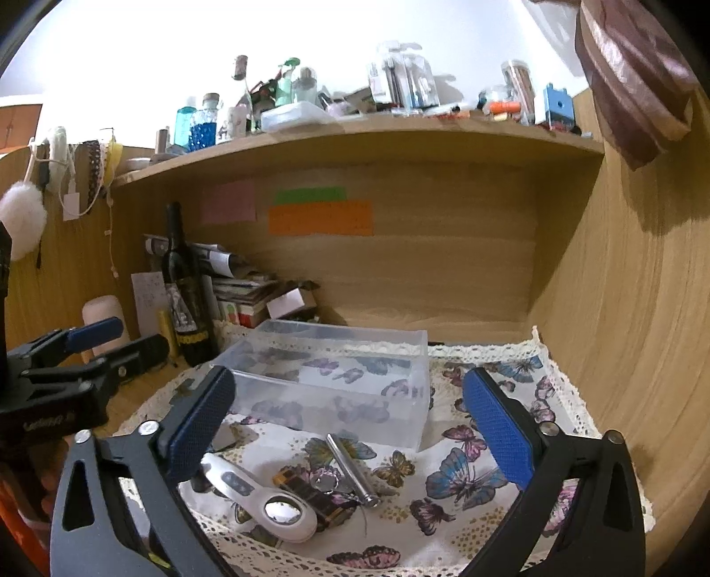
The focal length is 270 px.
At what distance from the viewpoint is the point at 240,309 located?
0.468 m

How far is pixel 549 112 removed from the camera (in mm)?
226

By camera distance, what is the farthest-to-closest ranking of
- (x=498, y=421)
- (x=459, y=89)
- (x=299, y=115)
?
(x=459, y=89) > (x=299, y=115) > (x=498, y=421)

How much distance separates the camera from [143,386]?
14.11 inches

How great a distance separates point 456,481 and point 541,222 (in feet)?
1.412

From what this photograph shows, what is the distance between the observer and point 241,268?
52.0 cm

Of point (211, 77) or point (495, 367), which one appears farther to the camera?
point (211, 77)

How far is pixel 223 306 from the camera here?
1.522 feet

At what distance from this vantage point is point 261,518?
15.4 centimetres

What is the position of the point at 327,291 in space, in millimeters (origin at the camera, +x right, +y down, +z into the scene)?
(-40, -5, 539)

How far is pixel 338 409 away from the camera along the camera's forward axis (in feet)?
0.877

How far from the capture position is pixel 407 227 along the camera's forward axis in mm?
472

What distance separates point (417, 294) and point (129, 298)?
57.0 cm

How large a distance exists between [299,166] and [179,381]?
41.9cm

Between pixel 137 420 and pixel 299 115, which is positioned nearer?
pixel 299 115

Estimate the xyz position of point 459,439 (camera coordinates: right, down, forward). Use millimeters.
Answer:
(127, 165, 263)

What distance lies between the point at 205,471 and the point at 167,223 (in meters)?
0.375

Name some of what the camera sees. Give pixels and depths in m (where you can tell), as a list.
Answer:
- clear plastic box [346,377]
- white plastic magnifier [266,501]: 0.169 m
- slim metal cylinder [350,470]: 0.224 m
- butterfly-print cloth [479,479]: 0.204 m
